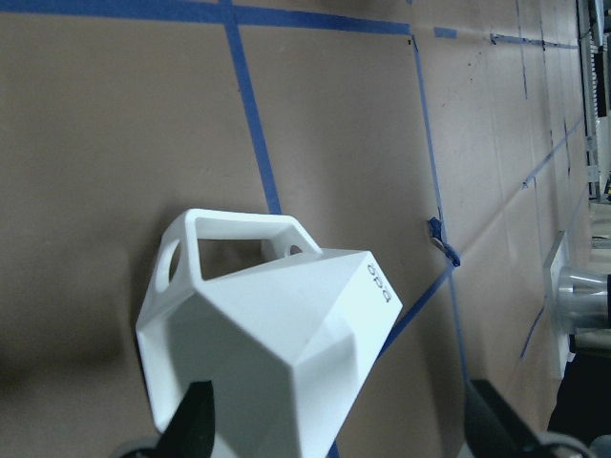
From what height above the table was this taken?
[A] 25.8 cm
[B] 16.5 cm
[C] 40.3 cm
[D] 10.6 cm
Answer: [B] 16.5 cm
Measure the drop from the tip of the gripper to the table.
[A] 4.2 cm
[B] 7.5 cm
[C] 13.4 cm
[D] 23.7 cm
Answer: [B] 7.5 cm
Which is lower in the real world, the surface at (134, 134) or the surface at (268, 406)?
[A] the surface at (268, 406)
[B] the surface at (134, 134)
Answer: [B] the surface at (134, 134)
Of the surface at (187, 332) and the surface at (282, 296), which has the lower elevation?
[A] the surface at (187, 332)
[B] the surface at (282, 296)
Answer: [A] the surface at (187, 332)
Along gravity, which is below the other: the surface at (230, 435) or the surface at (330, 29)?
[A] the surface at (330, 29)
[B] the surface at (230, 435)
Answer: [A] the surface at (330, 29)
